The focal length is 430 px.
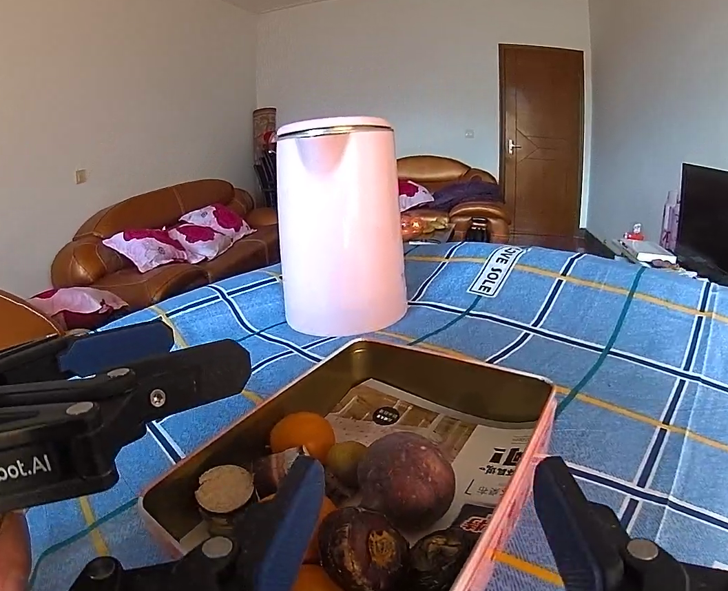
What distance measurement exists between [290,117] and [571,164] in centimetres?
298.6

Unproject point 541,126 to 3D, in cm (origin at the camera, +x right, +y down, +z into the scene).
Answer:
(173.2, -179.2, 382.7)

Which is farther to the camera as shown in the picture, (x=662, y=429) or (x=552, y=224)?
(x=552, y=224)

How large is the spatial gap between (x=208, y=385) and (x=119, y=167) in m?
3.223

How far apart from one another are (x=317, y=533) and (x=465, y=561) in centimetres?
6.0

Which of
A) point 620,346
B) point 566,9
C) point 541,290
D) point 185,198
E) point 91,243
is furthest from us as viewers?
point 566,9

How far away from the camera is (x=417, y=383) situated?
29.5 cm

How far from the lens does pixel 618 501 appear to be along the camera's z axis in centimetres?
18.2

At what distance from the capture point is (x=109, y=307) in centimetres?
135.4

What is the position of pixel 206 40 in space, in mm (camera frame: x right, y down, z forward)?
(-1586, -2476, 3339)

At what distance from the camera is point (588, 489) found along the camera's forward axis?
0.196 m

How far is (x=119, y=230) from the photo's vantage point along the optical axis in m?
2.287

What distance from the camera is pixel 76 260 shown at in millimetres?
1976

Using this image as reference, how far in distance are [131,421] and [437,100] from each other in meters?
4.396

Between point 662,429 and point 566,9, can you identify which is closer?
point 662,429

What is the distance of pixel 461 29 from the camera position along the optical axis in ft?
11.910

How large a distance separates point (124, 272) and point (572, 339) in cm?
229.5

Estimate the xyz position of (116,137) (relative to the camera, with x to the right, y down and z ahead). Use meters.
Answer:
(-1.829, -1.198, 2.564)

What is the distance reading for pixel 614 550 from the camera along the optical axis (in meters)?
0.062

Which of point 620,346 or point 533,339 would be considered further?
point 533,339

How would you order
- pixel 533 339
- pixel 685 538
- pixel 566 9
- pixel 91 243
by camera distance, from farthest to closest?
1. pixel 566 9
2. pixel 91 243
3. pixel 533 339
4. pixel 685 538

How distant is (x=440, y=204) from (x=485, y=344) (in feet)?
10.582

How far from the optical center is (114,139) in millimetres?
2547
